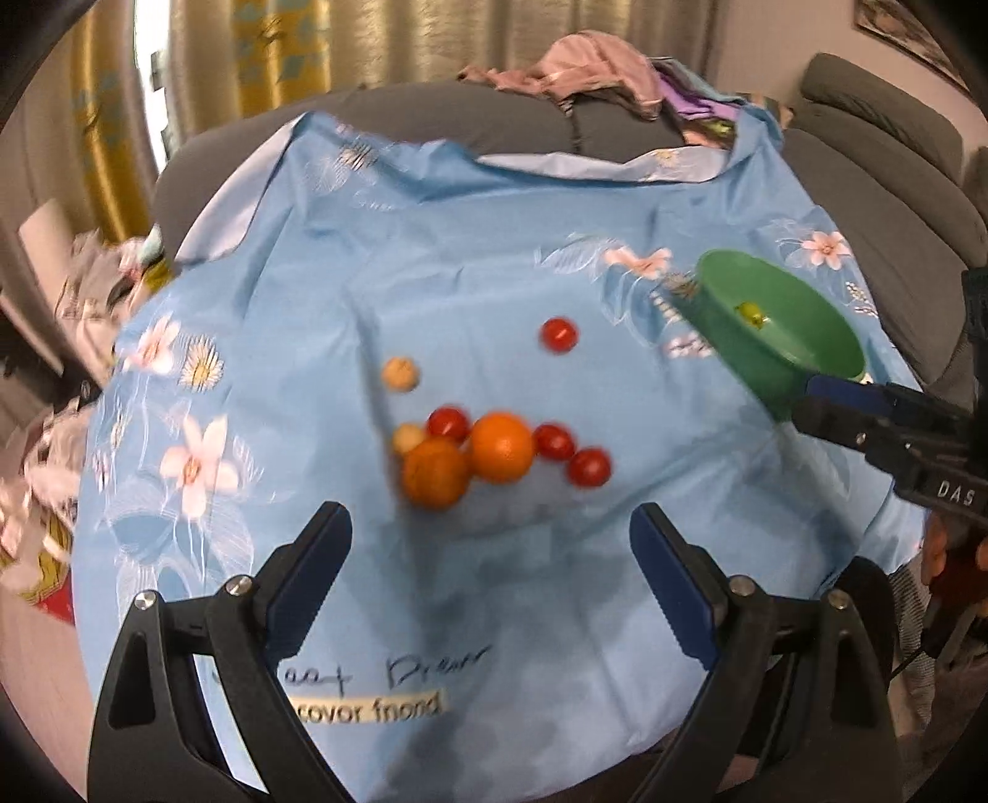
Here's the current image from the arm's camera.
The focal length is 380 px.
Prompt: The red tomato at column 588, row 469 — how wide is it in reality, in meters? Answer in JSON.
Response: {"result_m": 0.028}

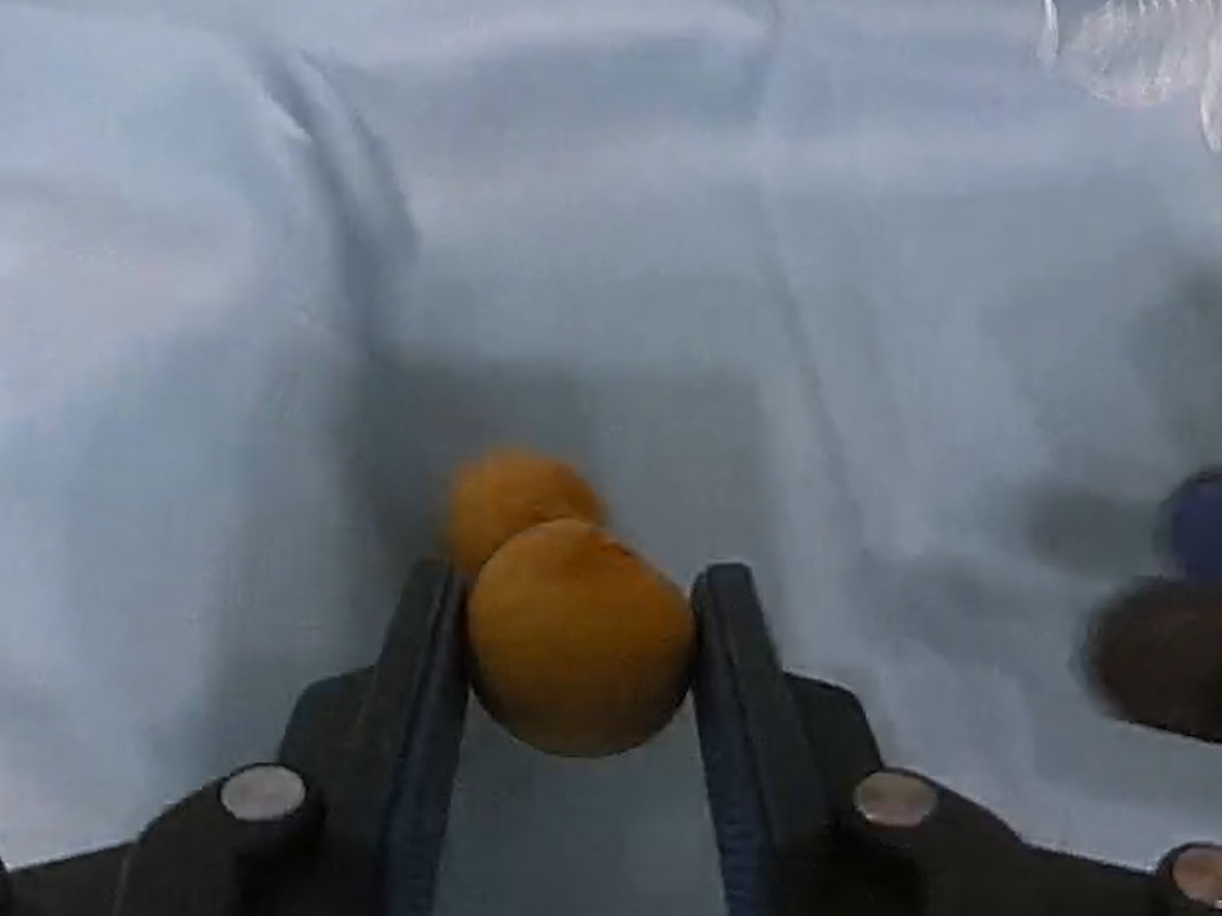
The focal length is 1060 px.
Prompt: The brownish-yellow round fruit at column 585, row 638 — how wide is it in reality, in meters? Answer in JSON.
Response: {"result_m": 0.026}

